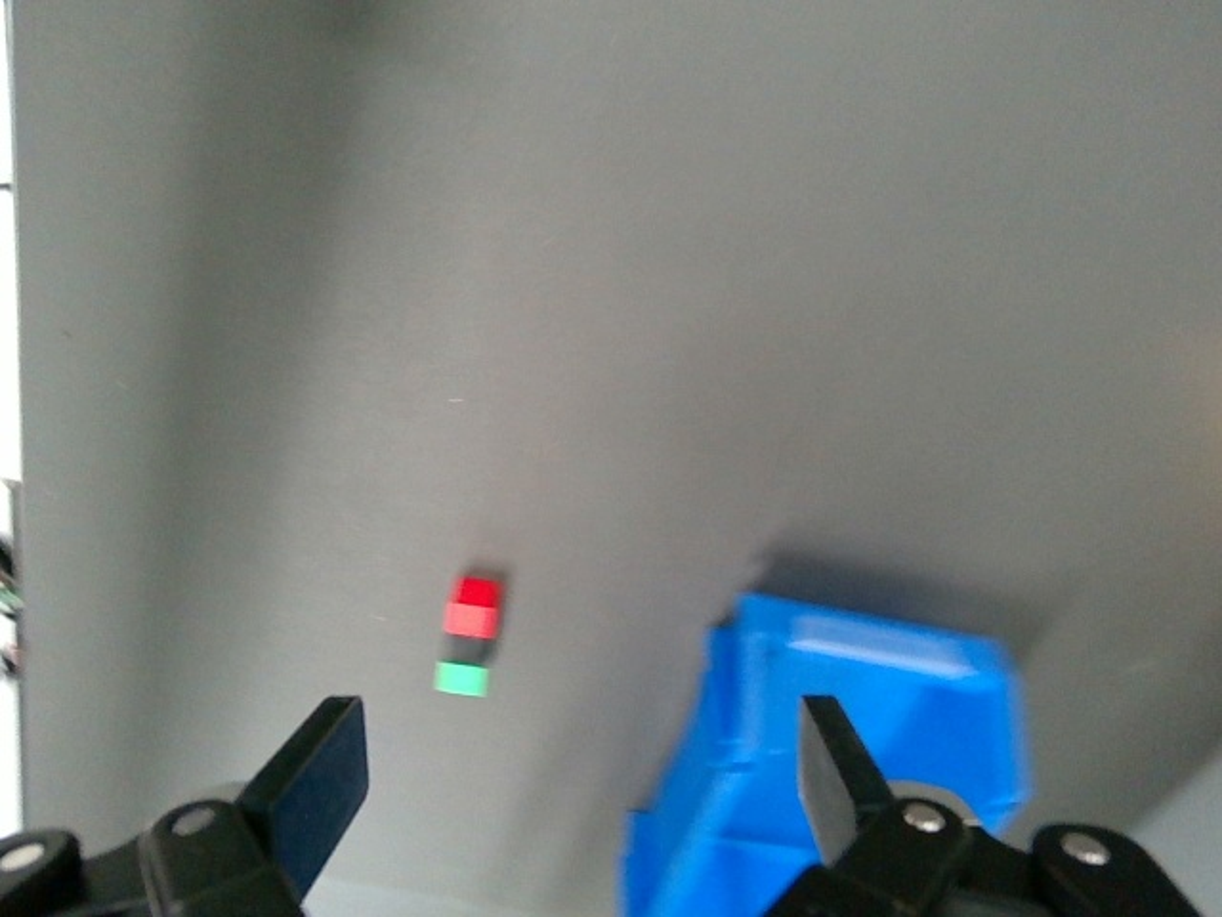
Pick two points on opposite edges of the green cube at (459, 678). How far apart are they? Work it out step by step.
Actual size: about 5.0 cm
Edge pixels: (435, 675), (488, 683)
Size in pixels = sqrt((488 - 435)^2 + (683 - 675)^2) = 54 px
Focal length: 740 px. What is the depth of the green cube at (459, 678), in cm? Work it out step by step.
Depth = focal length * actual size / size in pixels = 740 * 5.0 / 54 = 68.5 cm
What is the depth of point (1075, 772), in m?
0.815
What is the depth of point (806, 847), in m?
0.825
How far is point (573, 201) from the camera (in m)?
0.500
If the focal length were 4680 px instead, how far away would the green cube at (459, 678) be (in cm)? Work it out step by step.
Depth = focal length * actual size / size in pixels = 4680 * 5.0 / 54 = 433.3 cm
